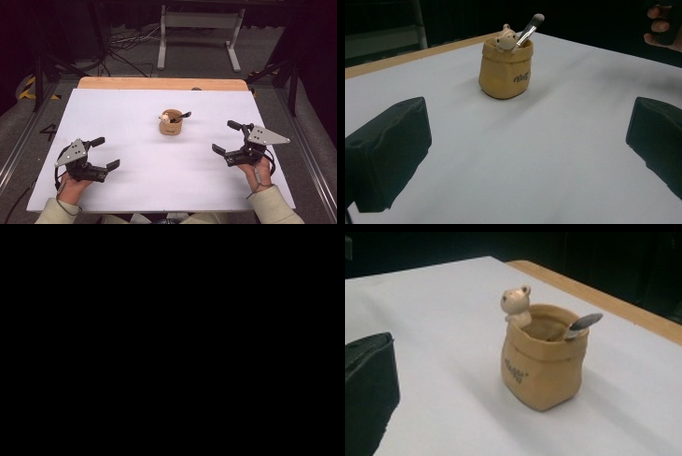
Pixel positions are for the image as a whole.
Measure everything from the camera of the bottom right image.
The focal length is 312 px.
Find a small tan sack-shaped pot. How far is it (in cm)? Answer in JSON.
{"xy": [544, 361], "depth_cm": 26.4}
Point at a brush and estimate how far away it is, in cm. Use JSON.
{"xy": [579, 325], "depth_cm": 23.3}
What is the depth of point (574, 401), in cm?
30.9
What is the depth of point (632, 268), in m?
1.57
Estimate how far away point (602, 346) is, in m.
0.40
